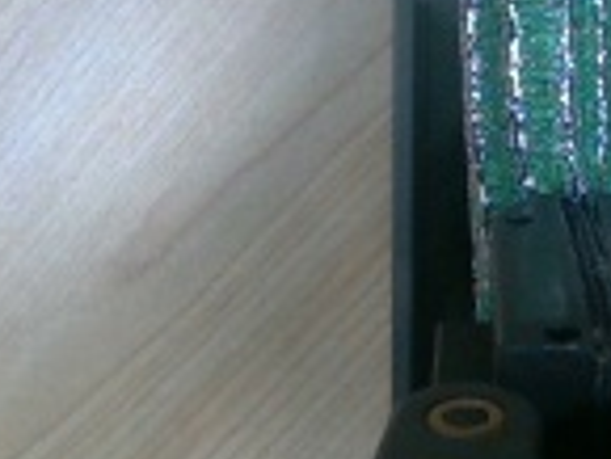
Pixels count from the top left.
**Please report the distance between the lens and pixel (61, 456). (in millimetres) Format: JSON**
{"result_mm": 190}

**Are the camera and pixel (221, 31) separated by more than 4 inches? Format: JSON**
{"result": true}

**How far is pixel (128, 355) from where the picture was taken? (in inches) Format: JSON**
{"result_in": 7}

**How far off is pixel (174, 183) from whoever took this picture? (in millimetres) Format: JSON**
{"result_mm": 179}

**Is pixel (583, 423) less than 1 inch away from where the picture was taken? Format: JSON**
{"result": false}

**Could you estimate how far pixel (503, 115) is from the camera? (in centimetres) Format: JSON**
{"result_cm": 11}

